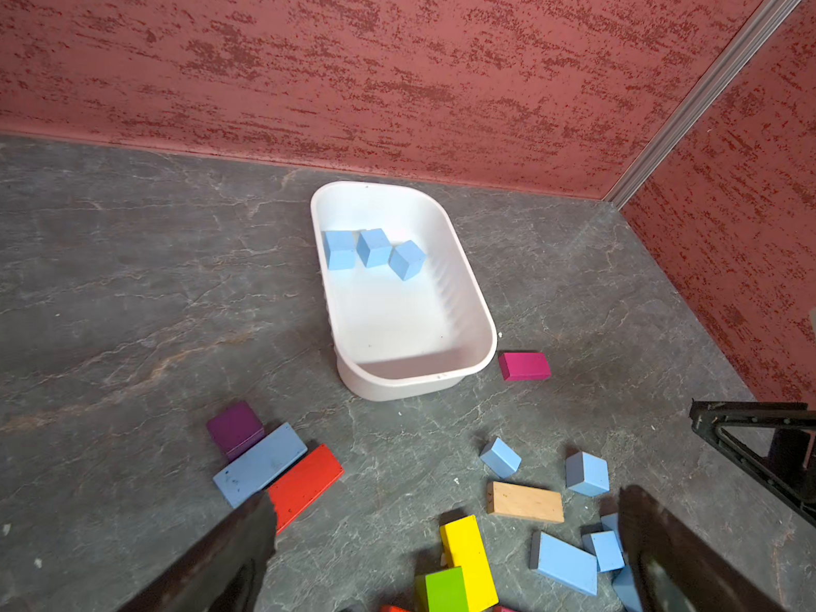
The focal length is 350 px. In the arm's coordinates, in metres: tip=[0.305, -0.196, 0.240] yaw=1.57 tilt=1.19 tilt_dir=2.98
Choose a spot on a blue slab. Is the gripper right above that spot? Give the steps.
Blue slab: at (256, 468)
Where the gripper would land: (337, 574)
Gap right in the picture ≈ -0.075 m
Gap up in the picture ≈ 0.059 m
Picture right, in the arm's axes = (cos(yaw), sin(yaw)) = (cos(1.57), sin(1.57)) = (0.001, 1.000)
Picture up, in the arm's axes = (-sin(yaw), cos(yaw)) = (-1.000, 0.001)
Move = gap right × picture right + gap up × picture up = -0.075 × (0.001, 1.000) + 0.059 × (-1.000, 0.001) = (-0.059, -0.075) m
New position = tip + move = (0.305, -0.196) + (-0.059, -0.075) = (0.246, -0.271) m
Length of the move = √((-0.059)² + (-0.075)²) = 0.095 m
Lined up (within 0.02 m)? 0.095 ≥ 0.02, so no
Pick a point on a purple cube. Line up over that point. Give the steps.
Purple cube: at (235, 428)
Where the gripper would land: (337, 574)
Gap right in the picture ≈ -0.095 m
Gap up in the picture ≈ 0.081 m
Picture right, in the arm's axes = (cos(yaw), sin(yaw)) = (cos(1.57), sin(1.57)) = (0.001, 1.000)
Picture up, in the arm's axes = (-sin(yaw), cos(yaw)) = (-1.000, 0.001)
Move = gap right × picture right + gap up × picture up = -0.095 × (0.001, 1.000) + 0.081 × (-1.000, 0.001) = (-0.081, -0.095) m
New position = tip + move = (0.305, -0.196) + (-0.081, -0.095) = (0.224, -0.291) m
Length of the move = √((-0.081)² + (-0.095)²) = 0.125 m
Lined up before the move (within 0.02 m)? 0.125 ≥ 0.02, so no
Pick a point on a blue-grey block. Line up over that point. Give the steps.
Blue-grey block: at (559, 561)
Where the gripper would land: (337, 574)
Gap right in the picture ≈ 0.189 m
Gap up in the picture ≈ 0.012 m
Picture right, in the arm's axes = (cos(yaw), sin(yaw)) = (cos(1.57), sin(1.57)) = (0.001, 1.000)
Picture up, in the arm's axes = (-sin(yaw), cos(yaw)) = (-1.000, 0.001)
Move = gap right × picture right + gap up × picture up = 0.189 × (0.001, 1.000) + 0.012 × (-1.000, 0.001) = (-0.012, 0.189) m
New position = tip + move = (0.305, -0.196) + (-0.012, 0.189) = (0.293, -0.007) m
Length of the move = √((-0.012)² + 0.189²) = 0.189 m
Lined up before the move (within 0.02 m)? 0.189 ≥ 0.02, so no
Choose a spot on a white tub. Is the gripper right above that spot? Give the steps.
White tub: at (414, 330)
Where the gripper would land: (337, 574)
Gap right in the picture ≈ 0.046 m
Gap up in the picture ≈ 0.219 m
Picture right, in the arm's axes = (cos(yaw), sin(yaw)) = (cos(1.57), sin(1.57)) = (0.001, 1.000)
Picture up, in the arm's axes = (-sin(yaw), cos(yaw)) = (-1.000, 0.001)
Move = gap right × picture right + gap up × picture up = 0.046 × (0.001, 1.000) + 0.219 × (-1.000, 0.001) = (-0.219, 0.046) m
New position = tip + move = (0.305, -0.196) + (-0.219, 0.046) = (0.086, -0.150) m
Length of the move = √((-0.219)² + 0.046²) = 0.224 m
Lined up (within 0.02 m)? 0.224 ≥ 0.02, so no
